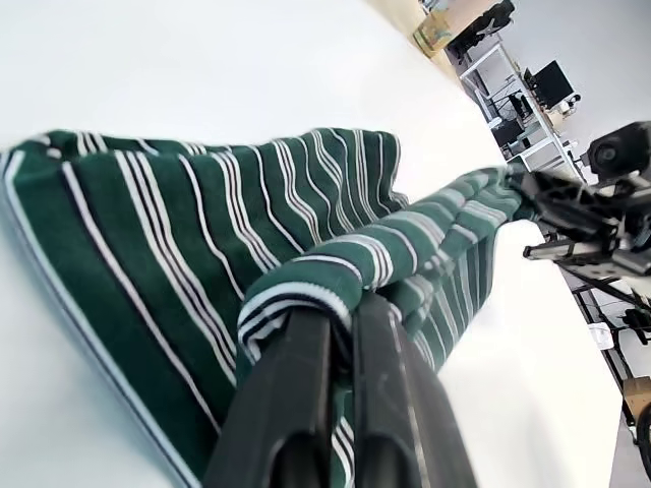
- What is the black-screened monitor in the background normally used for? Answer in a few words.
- Displaying a computer's output
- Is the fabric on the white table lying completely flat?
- No, part of it is lifted and bunched up.
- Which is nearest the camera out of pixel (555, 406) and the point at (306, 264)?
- The point at (306, 264)
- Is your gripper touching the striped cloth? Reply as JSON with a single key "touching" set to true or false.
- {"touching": true}
